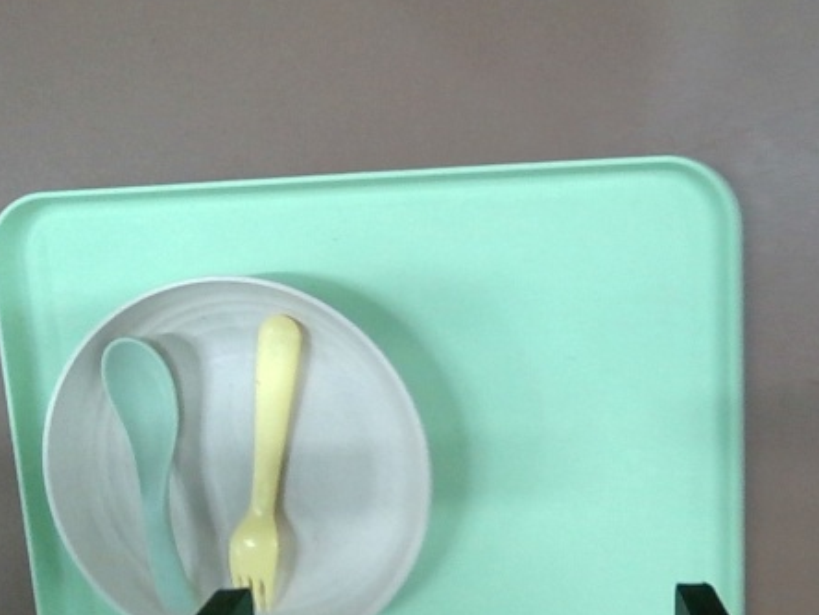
The side of the image the fork seen at <277, 351> must move toward to reach the spoon seen at <137, 379> is the left.
Gripper direction (vertical, image) to get closer to the spoon seen at <137, 379>: up.
To line up with the gripper, the plate seen at <355, 495> must be moved to the right in this image.
